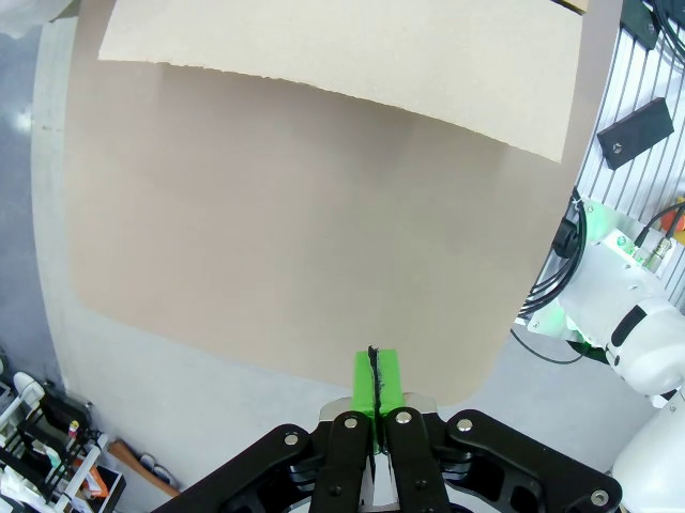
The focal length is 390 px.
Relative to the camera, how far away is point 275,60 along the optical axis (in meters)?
0.215

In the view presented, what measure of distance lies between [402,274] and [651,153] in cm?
46.3

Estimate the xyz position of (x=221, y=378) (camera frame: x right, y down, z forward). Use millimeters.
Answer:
(-480, 475, 1472)

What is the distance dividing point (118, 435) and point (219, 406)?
820mm

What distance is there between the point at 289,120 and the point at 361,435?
32.0 cm

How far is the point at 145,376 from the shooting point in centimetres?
152.7

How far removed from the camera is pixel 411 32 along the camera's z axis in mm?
207

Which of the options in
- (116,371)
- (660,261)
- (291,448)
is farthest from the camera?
(116,371)

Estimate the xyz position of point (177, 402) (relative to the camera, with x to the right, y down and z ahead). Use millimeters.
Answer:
(-735, 638, 1571)

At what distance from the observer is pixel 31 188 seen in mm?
1287

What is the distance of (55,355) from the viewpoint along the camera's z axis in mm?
1674

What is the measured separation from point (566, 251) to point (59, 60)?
1700 mm

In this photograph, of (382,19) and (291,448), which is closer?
(291,448)

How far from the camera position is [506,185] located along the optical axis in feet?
1.198

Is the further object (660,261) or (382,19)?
(660,261)

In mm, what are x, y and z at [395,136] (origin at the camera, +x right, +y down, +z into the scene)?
(53, -119, 355)

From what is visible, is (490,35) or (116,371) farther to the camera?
(116,371)

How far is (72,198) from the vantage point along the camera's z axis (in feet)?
1.330

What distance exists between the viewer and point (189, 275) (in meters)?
0.435

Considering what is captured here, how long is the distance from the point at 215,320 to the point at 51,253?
1.475m

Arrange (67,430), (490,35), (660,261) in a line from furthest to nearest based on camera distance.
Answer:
(67,430) → (660,261) → (490,35)

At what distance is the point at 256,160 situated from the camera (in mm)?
374

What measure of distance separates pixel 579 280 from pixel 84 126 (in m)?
0.689
